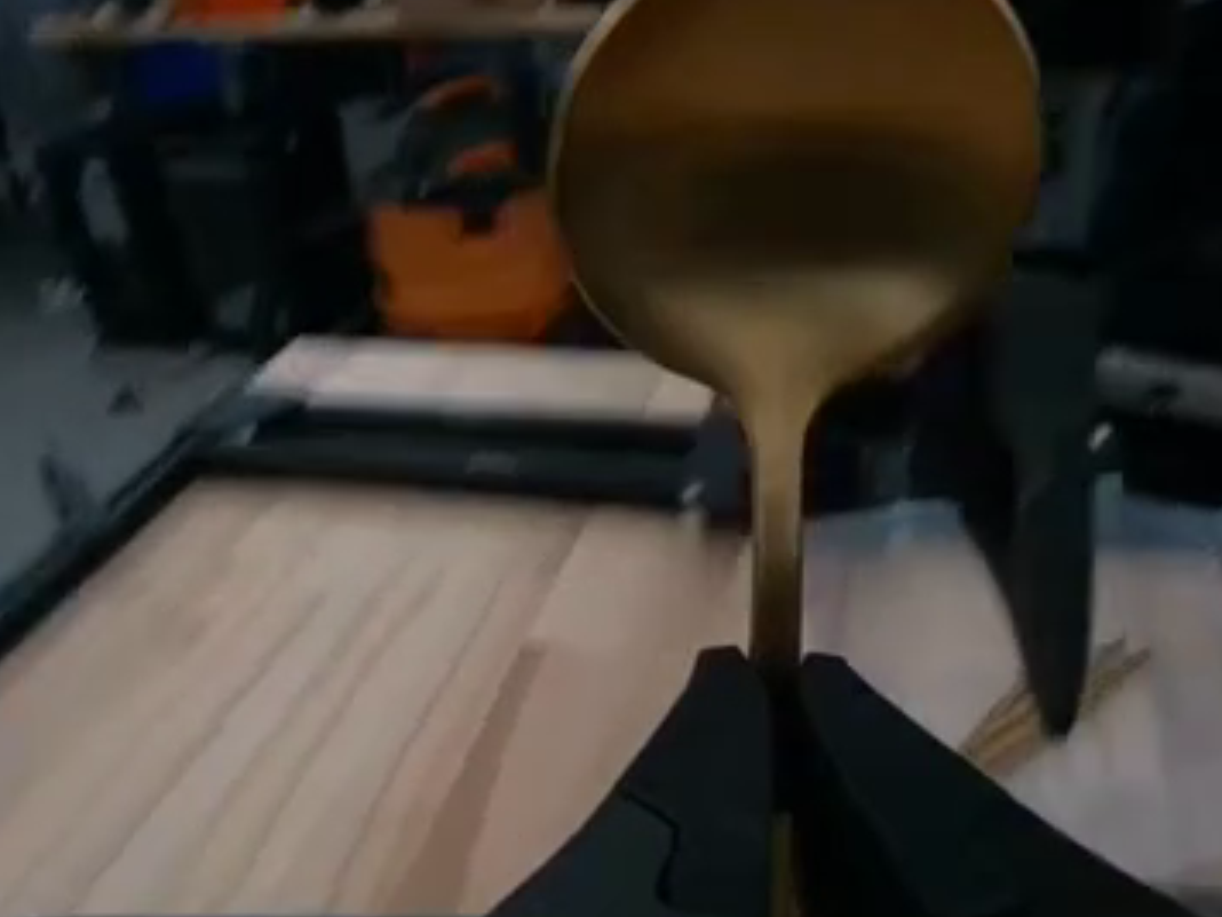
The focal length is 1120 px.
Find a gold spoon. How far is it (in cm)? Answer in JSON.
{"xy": [794, 170], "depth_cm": 9.9}
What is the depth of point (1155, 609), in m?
0.517
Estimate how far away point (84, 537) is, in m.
0.588
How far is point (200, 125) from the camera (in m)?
2.779
